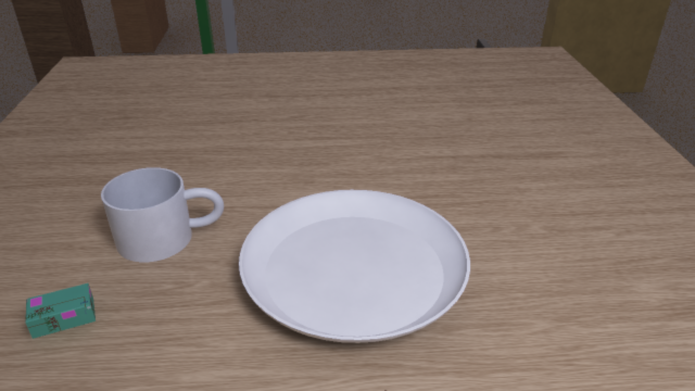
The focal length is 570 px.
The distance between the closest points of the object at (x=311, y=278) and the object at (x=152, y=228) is 4 cm.
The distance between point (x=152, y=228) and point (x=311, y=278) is 16 cm.
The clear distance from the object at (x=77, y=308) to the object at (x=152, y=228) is 6 cm.
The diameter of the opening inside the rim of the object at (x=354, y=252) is 21 cm.
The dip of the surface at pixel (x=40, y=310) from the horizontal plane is 0°.
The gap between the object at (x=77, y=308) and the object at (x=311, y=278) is 13 cm.
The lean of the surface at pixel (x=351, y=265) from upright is 90°.
